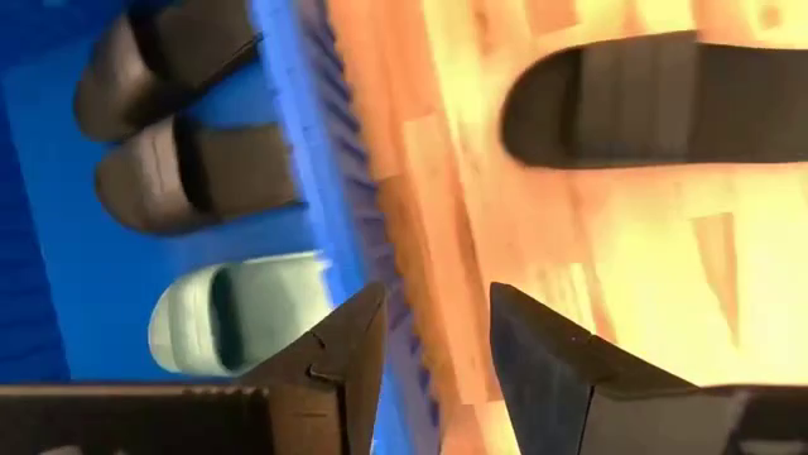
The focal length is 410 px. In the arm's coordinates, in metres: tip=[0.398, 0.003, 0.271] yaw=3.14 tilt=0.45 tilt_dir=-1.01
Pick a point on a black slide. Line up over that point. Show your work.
Black slide: at (665, 99)
Going straight down, the gripper lands at: (494, 258)
Offset right in the image ≈ 0.137 m
Offset up in the image ≈ 0.127 m
Image right, in the arm's axes = (cos(yaw), sin(yaw)) = (cos(3.14), sin(3.14)) = (-1.000, 0.002)
Image up, in the arm's axes = (-sin(yaw), cos(yaw)) = (-0.002, -1.000)
Move = offset right × image right + offset up × image up = 0.137 × (-1.000, 0.002) + 0.127 × (-0.002, -1.000) = (-0.137, -0.127) m
Goal = tip + move = (0.398, 0.003) + (-0.137, -0.127) = (0.261, -0.124) m
Length of the move = √((-0.137)² + (-0.127)²) = 0.187 m
Lined up before moving (within 0.02 m)? 0.187 ≥ 0.02, so no
